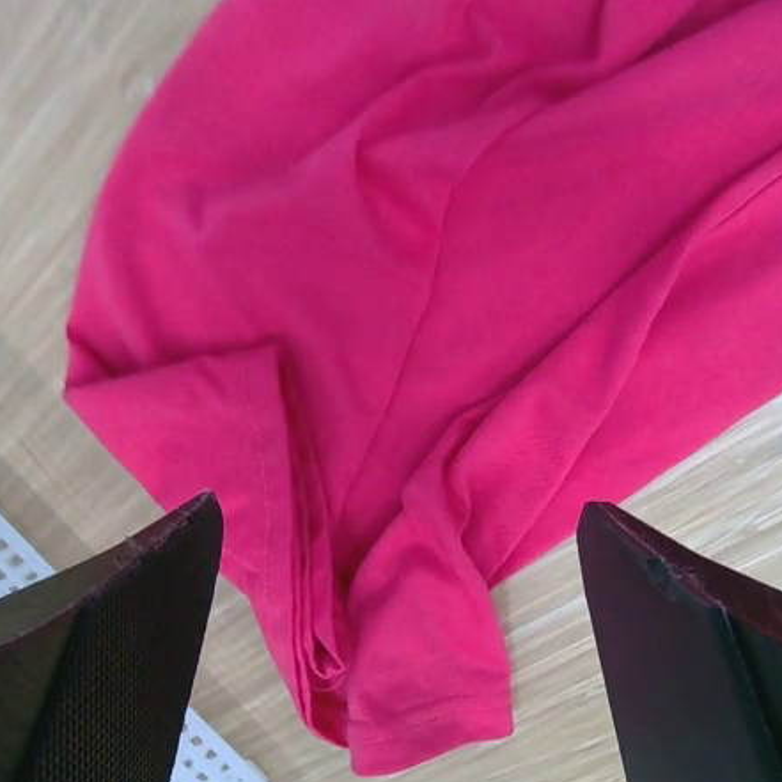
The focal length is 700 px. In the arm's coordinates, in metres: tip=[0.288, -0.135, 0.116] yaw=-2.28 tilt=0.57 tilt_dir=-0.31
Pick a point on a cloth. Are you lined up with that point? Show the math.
Cloth: at (442, 265)
Where the gripper would land: (478, 380)
Error right in the image ≈ -0.013 m
Error up in the image ≈ 0.039 m
Image right, in the arm's axes = (cos(yaw), sin(yaw)) = (cos(-2.28), sin(-2.28)) = (-0.651, -0.759)
Image up, in the arm's axes = (-sin(yaw), cos(yaw)) = (0.759, -0.651)
Move = error right · image right + error up · image up = -0.013 · (-0.651, -0.759) + 0.039 · (0.759, -0.651) = (0.038, -0.016) m
Goal = tip + move = (0.288, -0.135) + (0.038, -0.016) = (0.326, -0.151) m
Distance to move = √(0.038² + (-0.016)²) = 0.041 m
Lined up (within 0.02 m)? 0.041 ≥ 0.02, so no
